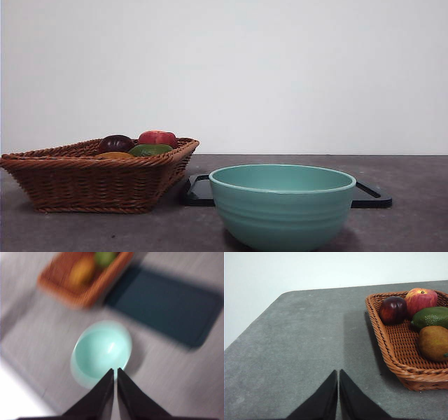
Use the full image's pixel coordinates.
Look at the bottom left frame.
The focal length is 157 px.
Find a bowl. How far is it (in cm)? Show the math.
Position in the image: (101, 352)
Endpoints: (70, 369), (129, 334)
Span in the image = √((129 − 70)² + (369 − 334)²) = 69 px
Real span ≈ 16.2 cm
Distance = focal length × real span ÷ span in the image = 157 × 16.2 ÷ 69 = 36.9 cm
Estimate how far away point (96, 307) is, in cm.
44.2
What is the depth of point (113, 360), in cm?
36.0
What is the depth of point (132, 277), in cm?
45.6
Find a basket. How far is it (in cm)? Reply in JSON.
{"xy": [84, 290], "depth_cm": 46.8}
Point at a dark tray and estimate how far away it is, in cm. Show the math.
Position in the image: (168, 304)
Endpoints: (120, 277), (212, 325)
Span in the image = √((212 − 120)² + (325 − 277)²) = 104 px
Real span ≈ 27.2 cm
Distance = focal length × real span ÷ span in the image = 157 × 27.2 ÷ 104 = 41.1 cm
